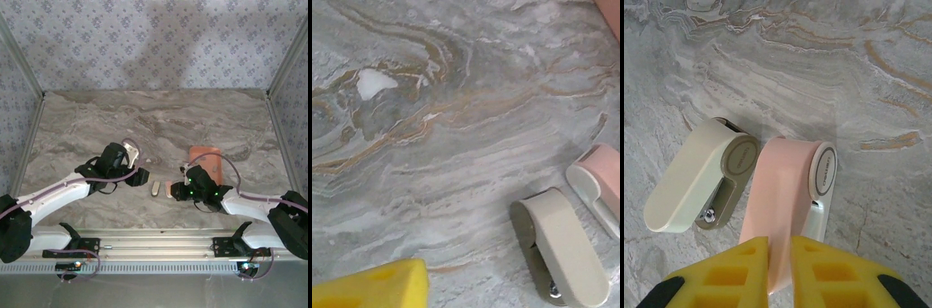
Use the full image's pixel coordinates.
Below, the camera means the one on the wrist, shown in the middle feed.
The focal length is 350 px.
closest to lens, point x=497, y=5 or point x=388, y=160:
Point x=388, y=160.
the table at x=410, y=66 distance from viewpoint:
22 centimetres.
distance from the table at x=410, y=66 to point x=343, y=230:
10 centimetres.
